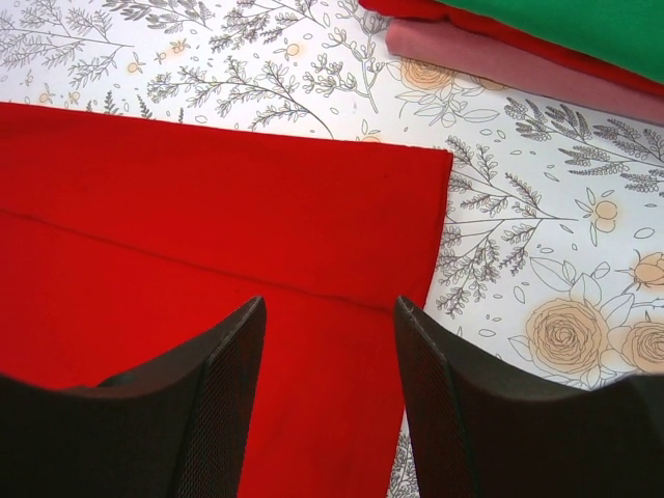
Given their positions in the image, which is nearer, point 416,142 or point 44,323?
point 416,142

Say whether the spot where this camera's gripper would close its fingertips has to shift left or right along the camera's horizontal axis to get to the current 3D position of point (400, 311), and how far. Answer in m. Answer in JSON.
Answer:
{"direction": "right", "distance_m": 0.024}

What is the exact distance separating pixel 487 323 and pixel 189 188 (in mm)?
212

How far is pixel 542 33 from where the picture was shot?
184 millimetres

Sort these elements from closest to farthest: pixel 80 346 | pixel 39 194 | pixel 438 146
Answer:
pixel 438 146
pixel 80 346
pixel 39 194

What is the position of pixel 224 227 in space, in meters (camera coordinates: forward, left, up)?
(0.272, 0.072, 0.017)

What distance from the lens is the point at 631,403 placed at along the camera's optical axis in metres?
0.04

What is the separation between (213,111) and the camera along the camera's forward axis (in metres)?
0.29

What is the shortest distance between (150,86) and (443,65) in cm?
21.8

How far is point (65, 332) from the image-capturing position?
0.960ft

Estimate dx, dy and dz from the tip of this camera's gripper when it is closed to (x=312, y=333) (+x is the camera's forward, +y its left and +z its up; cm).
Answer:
(9.8, 1.0, -2.9)

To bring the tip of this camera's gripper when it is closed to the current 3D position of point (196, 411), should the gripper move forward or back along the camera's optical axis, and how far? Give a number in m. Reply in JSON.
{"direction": "back", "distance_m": 0.074}

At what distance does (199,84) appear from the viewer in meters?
0.30

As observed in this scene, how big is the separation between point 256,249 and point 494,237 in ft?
0.47

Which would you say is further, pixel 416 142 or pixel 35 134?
pixel 35 134

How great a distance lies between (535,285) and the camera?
0.730 ft

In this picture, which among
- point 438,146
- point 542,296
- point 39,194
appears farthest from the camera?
point 39,194

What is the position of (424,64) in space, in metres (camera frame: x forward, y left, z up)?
(0.258, -0.059, 0.120)

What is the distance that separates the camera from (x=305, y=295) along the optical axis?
252 millimetres

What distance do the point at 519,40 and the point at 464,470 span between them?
0.22 metres

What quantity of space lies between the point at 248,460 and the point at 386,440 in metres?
0.09

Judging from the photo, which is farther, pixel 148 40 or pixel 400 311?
pixel 148 40

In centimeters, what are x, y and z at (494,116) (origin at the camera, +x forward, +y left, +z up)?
(24.2, -9.7, 8.2)

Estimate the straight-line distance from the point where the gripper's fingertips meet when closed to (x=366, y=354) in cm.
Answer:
9.9

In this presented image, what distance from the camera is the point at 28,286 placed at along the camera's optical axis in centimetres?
30.8

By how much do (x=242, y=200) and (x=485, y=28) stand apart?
6.88 inches

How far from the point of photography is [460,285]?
23.2 centimetres
